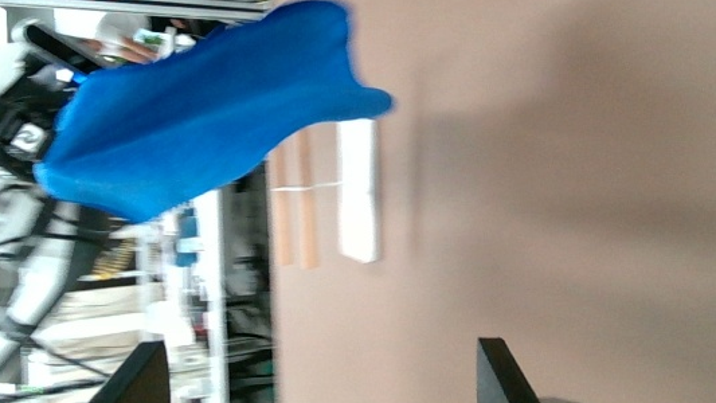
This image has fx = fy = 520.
Q1. Does the towel at <204, 124> lie left or right of the jaws?
A1. left

Q2. What's the approach-axis offset to the towel at <204, 124> from the fingertips? Give it in millimeters.
A2. ~157 mm

